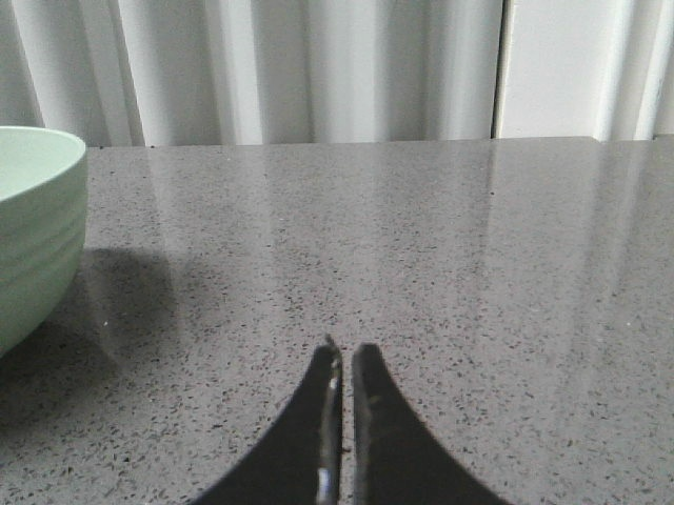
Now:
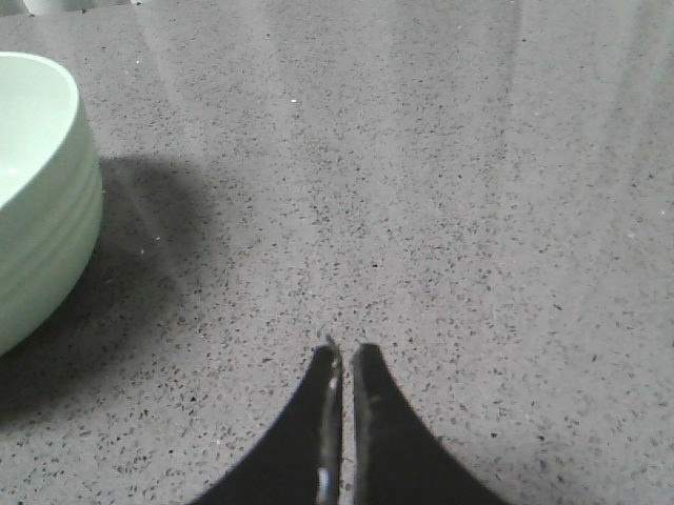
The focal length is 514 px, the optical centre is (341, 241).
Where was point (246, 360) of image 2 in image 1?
[195, 425]
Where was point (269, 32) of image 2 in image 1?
[266, 172]
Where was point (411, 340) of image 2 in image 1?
hidden
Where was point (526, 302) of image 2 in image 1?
[497, 389]
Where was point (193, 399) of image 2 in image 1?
[126, 460]
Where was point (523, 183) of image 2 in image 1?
[494, 292]
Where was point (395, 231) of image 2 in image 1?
[367, 322]
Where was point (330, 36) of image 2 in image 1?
[320, 179]
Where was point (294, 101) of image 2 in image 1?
[281, 219]
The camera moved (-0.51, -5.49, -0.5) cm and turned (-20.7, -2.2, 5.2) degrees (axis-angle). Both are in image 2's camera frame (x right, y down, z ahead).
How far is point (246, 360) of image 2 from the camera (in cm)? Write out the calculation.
Same point in image 1: (195, 425)
Lens distortion: small
With the camera's turn undone = (195, 425) rotated by (20.7, 2.2, -5.2) degrees = (232, 242)
Parallax in y = 242 - 360 = -118 px
Pixels from centre = 242 - 241 = 1 px
Depth = (focal length * move down - pixels from centre * move ahead) / parallax = (514 * (-5.49) - 1 * (-0.5)) / (-118) = (-2821.86 - (-0.5)) / (-118) = -2821.36 / (-118) = 23.9 cm
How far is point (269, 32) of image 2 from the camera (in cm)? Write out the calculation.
Same point in image 1: (266, 172)
Lens distortion: small
With the camera's turn undone = (266, 172) rotated by (20.7, 2.2, -5.2) degrees = (263, -27)
Parallax in y = -27 - 32 = -59 px
Pixels from centre = -27 - 241 = -268 px
Depth = (focal length * move down - pixels from centre * move ahead) / parallax = (514 * (-5.49) - (-268) * (-0.5)) / (-59) = (-2821.86 - 134) / (-59) = -2955.86 / (-59) = 50.1 cm
